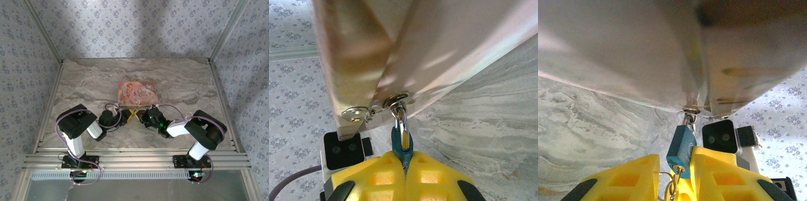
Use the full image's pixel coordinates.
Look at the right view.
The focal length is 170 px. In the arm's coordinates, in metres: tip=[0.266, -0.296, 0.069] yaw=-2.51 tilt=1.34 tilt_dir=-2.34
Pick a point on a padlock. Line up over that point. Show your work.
Padlock: at (681, 146)
Going straight down, the gripper lands at: (675, 162)
Error right in the image ≈ 0.008 m
Error up in the image ≈ 0.005 m
Image right, in the arm's axes = (cos(yaw), sin(yaw)) = (cos(-2.51), sin(-2.51)) = (-0.807, -0.590)
Image up, in the arm's axes = (-sin(yaw), cos(yaw)) = (0.590, -0.807)
Move = error right · image right + error up · image up = 0.008 · (-0.807, -0.590) + 0.005 · (0.590, -0.807) = (-0.004, -0.009) m
New position = tip + move = (0.266, -0.296) + (-0.004, -0.009) = (0.262, -0.305) m
Distance to move = √((-0.004)² + (-0.009)²) = 0.010 m
Lined up before moving (within 0.02 m)? 0.010 < 0.02, so yes
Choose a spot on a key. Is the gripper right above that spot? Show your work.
Key: at (677, 178)
Going straight down, the gripper lands at: (675, 162)
Error right in the image ≈ 0.004 m
Error up in the image ≈ -0.014 m
Image right, in the arm's axes = (cos(yaw), sin(yaw)) = (cos(-2.51), sin(-2.51)) = (-0.807, -0.590)
Image up, in the arm's axes = (-sin(yaw), cos(yaw)) = (0.590, -0.807)
Move = error right · image right + error up · image up = 0.004 · (-0.807, -0.590) + (-0.014) · (0.590, -0.807) = (-0.011, 0.009) m
New position = tip + move = (0.266, -0.296) + (-0.011, 0.009) = (0.255, -0.287) m
Distance to move = √((-0.011)² + 0.009²) = 0.014 m
Lined up (within 0.02 m)? 0.014 < 0.02, so yes
